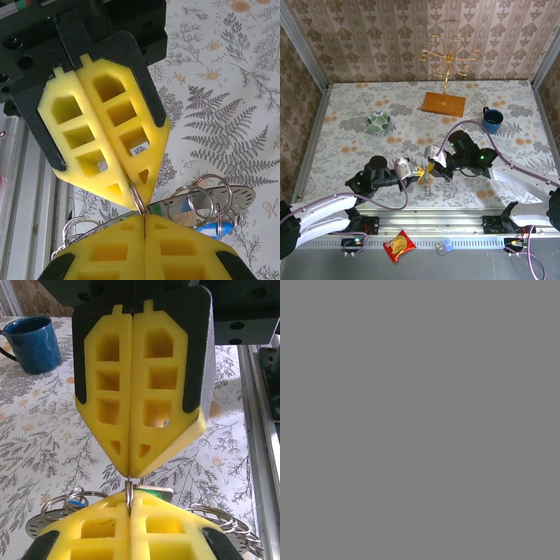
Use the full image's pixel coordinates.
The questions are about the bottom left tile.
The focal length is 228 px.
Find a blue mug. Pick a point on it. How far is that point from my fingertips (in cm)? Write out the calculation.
Where the fingertips would meet: pixel (130, 503), depth ≈ 9.4 cm
Blue mug: pixel (34, 341), depth ≈ 40.3 cm
Ahead = object depth − fingertip depth = 40.3 − 9.4 = 30.9 cm
Right of the fingertips ≈ -16.6 cm
Down from the fingertips ≈ -17.5 cm
Distance = √(ahead² + right² + down²) = √(30.9² + (-16.6)² + (-17.5)²) = 39.2 cm
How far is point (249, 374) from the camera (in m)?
0.395
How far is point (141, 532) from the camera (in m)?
0.062
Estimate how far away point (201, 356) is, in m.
0.072
